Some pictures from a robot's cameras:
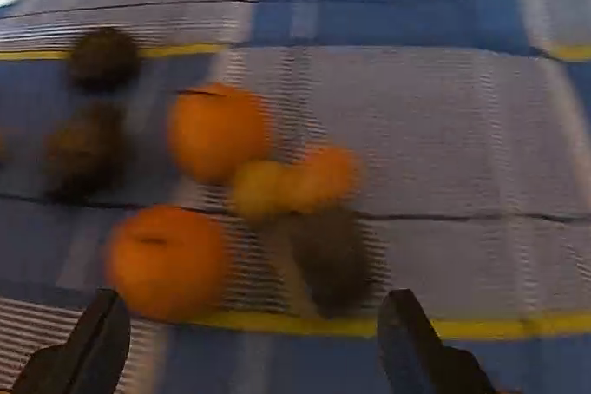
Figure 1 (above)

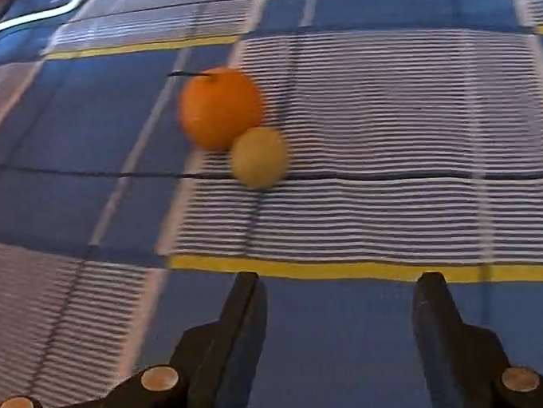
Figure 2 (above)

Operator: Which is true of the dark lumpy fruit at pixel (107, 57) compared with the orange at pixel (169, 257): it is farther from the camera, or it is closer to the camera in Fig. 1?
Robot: farther
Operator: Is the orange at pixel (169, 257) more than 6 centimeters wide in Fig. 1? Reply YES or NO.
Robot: NO
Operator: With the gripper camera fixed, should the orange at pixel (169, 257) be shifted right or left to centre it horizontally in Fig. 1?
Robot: right
